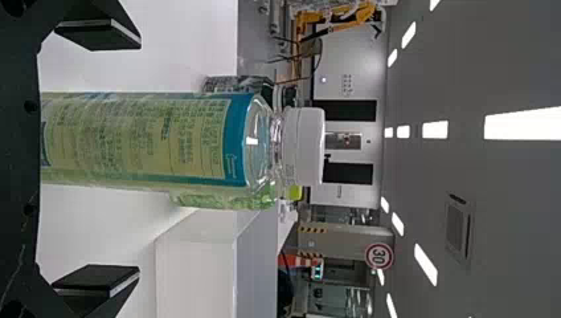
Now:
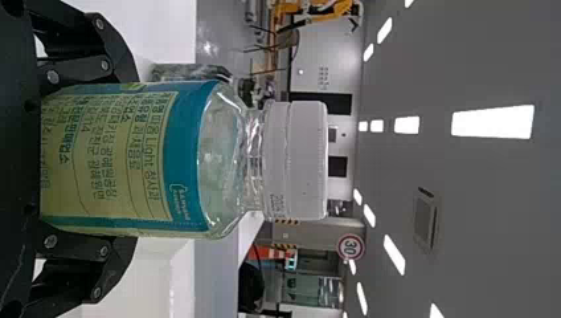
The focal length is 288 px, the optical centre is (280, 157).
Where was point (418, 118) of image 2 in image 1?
[447, 123]
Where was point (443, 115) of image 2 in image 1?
[476, 119]
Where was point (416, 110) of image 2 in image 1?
[443, 115]
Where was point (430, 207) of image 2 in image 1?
[463, 214]
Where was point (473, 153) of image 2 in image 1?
[508, 157]
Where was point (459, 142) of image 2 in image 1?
[493, 146]
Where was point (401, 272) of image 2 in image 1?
[433, 282]
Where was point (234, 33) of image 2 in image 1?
[259, 45]
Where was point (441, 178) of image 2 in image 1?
[474, 184]
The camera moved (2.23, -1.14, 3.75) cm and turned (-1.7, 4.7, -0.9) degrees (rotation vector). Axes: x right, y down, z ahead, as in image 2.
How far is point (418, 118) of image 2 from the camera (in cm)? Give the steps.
Match in image 1: (447, 123)
Lens distortion: small
With the camera's turn undone = (447, 123) rotated by (1.7, -4.7, 0.9) degrees = (418, 118)
Shift in x = 418 − 418 = 0 px, too small to triangulate
Depth by eye ≈ 462.4 cm
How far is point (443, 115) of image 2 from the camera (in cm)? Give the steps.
Match in image 1: (476, 119)
Lens distortion: small
With the camera's turn undone = (476, 119) rotated by (1.7, -4.7, 0.9) degrees = (444, 115)
Shift in x = 444 − 443 = 1 px, too small to triangulate
Depth by eye ≈ 375.3 cm
